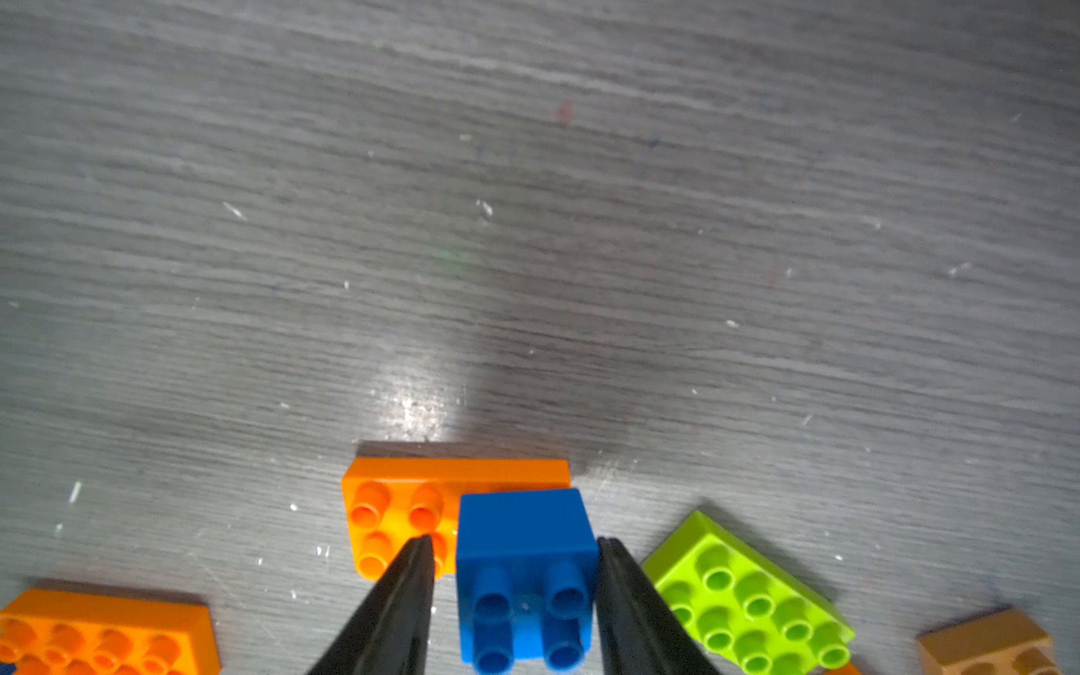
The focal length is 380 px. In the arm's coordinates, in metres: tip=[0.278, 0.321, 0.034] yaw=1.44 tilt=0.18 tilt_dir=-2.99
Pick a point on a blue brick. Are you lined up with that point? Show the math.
Blue brick: pixel (520, 520)
Going straight down, the gripper lands at: (527, 555)
Error right in the picture ≈ -0.001 m
Error up in the picture ≈ 0.010 m
Picture right, in the arm's axes = (cos(yaw), sin(yaw)) = (cos(1.44), sin(1.44)) = (0.130, 0.991)
Picture up, in the arm's axes = (-sin(yaw), cos(yaw)) = (-0.991, 0.130)
Move = error right × picture right + error up × picture up = -0.001 × (0.130, 0.991) + 0.010 × (-0.991, 0.130) = (-0.010, 0.000) m
New position = tip + move = (0.278, 0.321) + (-0.010, 0.000) = (0.268, 0.321) m
Distance to move = √((-0.010)² + 0.000²) = 0.010 m
Lined up (within 0.02 m)? 0.010 < 0.02, so yes
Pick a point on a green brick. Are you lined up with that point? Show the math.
Green brick: pixel (748, 589)
Going straight down, the gripper lands at: (527, 555)
Error right in the picture ≈ 0.063 m
Error up in the picture ≈ -0.019 m
Picture right, in the arm's axes = (cos(yaw), sin(yaw)) = (cos(1.44), sin(1.44)) = (0.130, 0.991)
Picture up, in the arm's axes = (-sin(yaw), cos(yaw)) = (-0.991, 0.130)
Move = error right × picture right + error up × picture up = 0.063 × (0.130, 0.991) + (-0.019) × (-0.991, 0.130) = (0.027, 0.060) m
New position = tip + move = (0.278, 0.321) + (0.027, 0.060) = (0.305, 0.381) m
Distance to move = √(0.027² + 0.060²) = 0.066 m
Lined up (within 0.02 m)? 0.066 ≥ 0.02, so no
